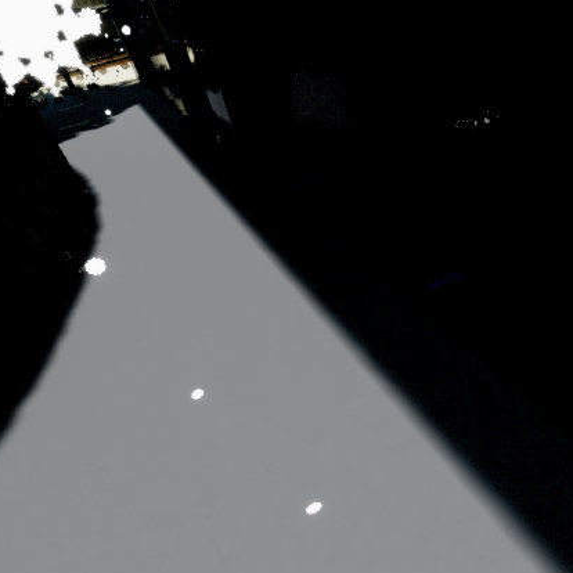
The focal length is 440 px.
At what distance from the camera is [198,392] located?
108 inches

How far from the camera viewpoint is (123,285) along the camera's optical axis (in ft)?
14.2

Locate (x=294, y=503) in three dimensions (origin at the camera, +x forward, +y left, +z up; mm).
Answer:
(2105, -40, -1075)

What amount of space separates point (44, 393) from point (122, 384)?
0.59 meters

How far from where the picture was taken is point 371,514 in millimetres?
1927

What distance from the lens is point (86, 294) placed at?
4.38 m

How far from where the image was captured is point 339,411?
247 centimetres

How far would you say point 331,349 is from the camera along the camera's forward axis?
2.91 meters

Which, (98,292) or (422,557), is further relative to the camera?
(98,292)

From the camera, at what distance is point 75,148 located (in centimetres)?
925

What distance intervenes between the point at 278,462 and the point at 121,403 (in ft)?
4.18

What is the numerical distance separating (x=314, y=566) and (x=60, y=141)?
10.3 m

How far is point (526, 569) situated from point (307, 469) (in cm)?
108

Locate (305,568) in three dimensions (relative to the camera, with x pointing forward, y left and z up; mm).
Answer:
(1827, -81, -1233)

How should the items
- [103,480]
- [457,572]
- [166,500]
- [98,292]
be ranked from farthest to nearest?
[98,292] > [103,480] > [166,500] > [457,572]

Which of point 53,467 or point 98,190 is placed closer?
point 53,467

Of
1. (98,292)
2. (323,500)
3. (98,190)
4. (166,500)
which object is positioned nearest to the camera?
(323,500)

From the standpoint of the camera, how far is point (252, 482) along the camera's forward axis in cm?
226

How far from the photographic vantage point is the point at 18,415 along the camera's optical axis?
10.4 feet

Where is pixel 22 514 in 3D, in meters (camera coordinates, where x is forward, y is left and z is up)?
(2.50, 1.41, -1.25)

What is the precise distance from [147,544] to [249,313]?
1733 millimetres

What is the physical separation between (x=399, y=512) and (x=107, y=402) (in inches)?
81.7

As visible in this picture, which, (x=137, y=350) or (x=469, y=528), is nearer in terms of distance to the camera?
(x=469, y=528)
